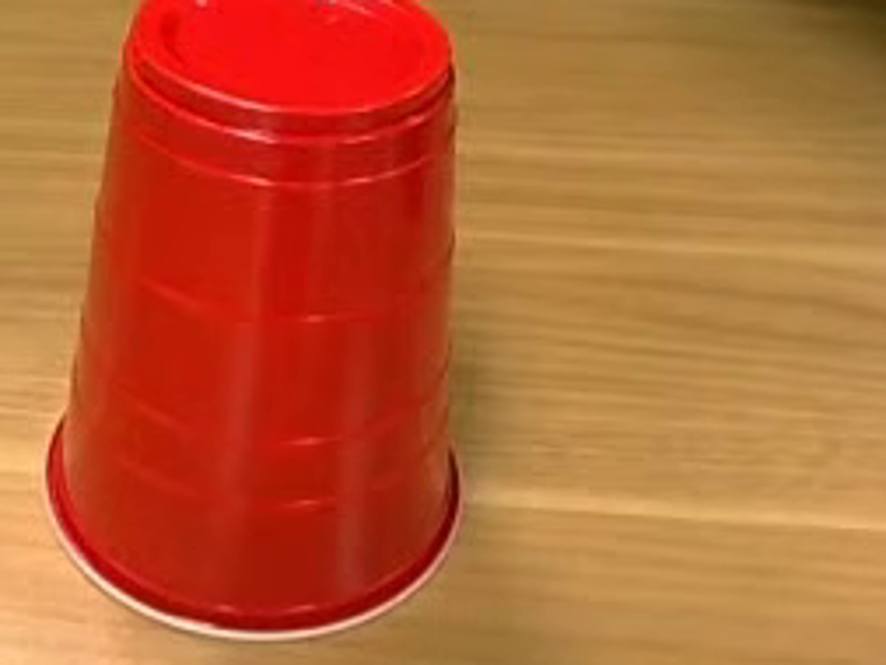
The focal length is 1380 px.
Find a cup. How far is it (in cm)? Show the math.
Position in the image: (257, 484)
Edges: (85, 302), (446, 302)
Apparent size = 446 - 85 = 361 px
Actual size ≈ 7.2 cm
Depth = focal length * actual size / apparent size = 1380 * 7.2 / 361 = 27.5 cm
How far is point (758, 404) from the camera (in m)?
0.349
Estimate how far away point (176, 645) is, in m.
0.274
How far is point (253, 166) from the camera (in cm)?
23.7
